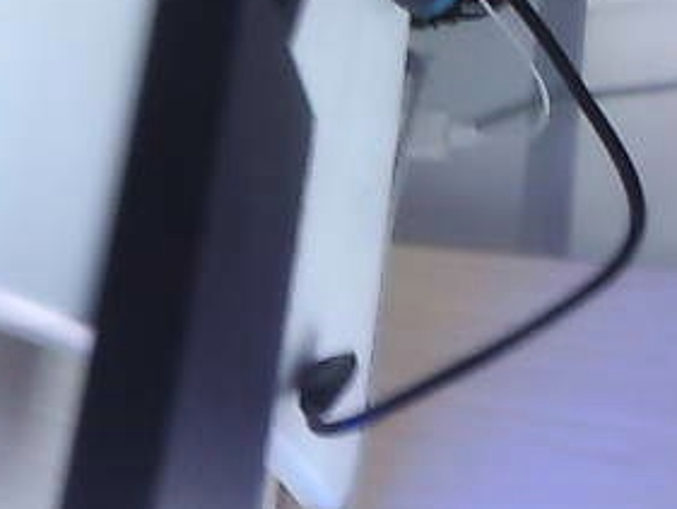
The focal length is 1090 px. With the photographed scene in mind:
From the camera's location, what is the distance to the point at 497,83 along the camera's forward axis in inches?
28.56

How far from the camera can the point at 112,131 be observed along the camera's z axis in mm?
150

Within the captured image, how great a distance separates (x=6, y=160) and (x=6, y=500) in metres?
0.170

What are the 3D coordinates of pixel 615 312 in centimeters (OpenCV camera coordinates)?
(13.1, 2.7, 53.4)

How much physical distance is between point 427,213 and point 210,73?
562 mm

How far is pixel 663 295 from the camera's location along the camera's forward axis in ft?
1.744

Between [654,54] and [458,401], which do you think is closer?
[458,401]

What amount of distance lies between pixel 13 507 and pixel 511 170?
50.5cm

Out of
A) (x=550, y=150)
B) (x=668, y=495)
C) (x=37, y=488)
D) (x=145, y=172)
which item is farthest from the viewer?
(x=550, y=150)

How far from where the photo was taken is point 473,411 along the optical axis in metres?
0.537

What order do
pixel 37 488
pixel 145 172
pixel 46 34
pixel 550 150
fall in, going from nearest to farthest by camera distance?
pixel 46 34 < pixel 145 172 < pixel 37 488 < pixel 550 150

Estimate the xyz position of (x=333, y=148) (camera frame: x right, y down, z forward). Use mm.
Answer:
(-2, -34, 353)

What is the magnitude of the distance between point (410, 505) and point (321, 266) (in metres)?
0.225

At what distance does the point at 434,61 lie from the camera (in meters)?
0.693

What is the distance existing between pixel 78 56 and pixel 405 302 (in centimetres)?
41.7

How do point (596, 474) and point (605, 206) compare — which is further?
point (605, 206)

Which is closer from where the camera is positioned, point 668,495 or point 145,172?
point 145,172

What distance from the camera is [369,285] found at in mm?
465

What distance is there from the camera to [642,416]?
0.528m

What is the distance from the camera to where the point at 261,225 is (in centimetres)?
19.5

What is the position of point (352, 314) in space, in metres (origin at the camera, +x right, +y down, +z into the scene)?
(0.006, 0.024, 0.430)

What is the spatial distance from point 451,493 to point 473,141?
0.247m

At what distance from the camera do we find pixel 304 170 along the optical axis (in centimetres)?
23.4
